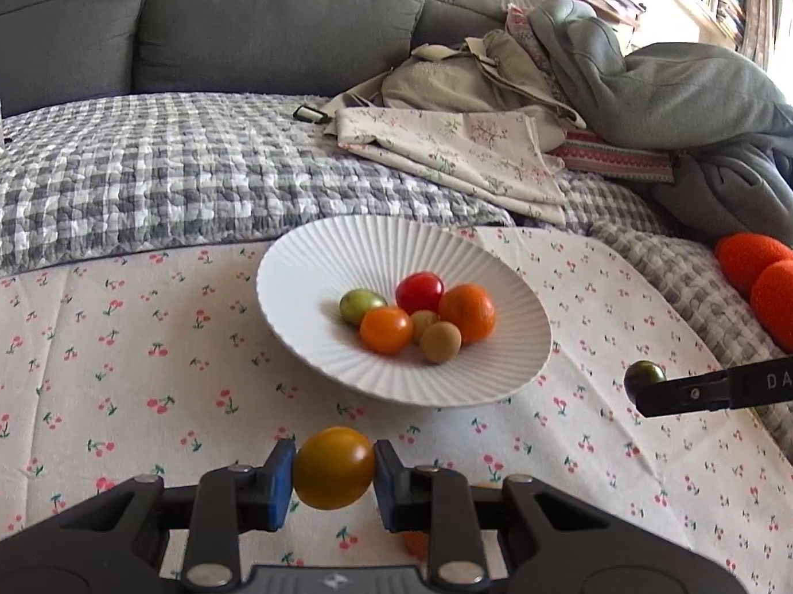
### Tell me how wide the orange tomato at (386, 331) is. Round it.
4 centimeters

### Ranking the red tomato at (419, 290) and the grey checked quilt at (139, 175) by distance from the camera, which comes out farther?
the grey checked quilt

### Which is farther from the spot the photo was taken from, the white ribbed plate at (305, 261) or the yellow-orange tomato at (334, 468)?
the white ribbed plate

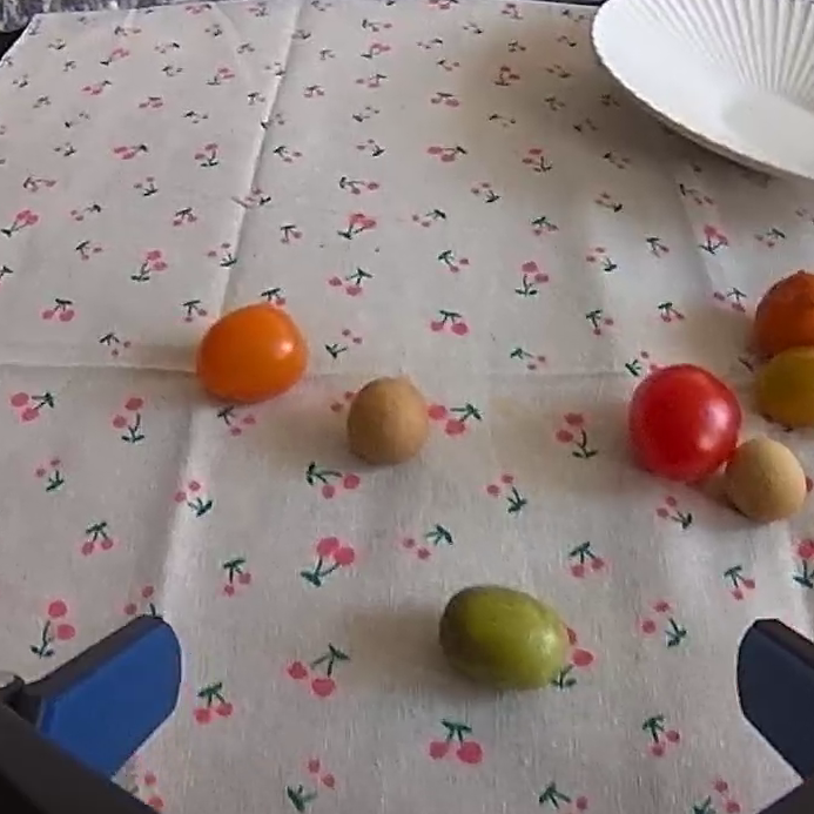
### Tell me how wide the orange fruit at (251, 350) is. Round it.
4 centimeters

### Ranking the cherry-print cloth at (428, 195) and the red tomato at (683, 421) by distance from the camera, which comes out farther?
the cherry-print cloth

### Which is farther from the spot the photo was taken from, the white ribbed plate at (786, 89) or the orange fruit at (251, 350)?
the white ribbed plate

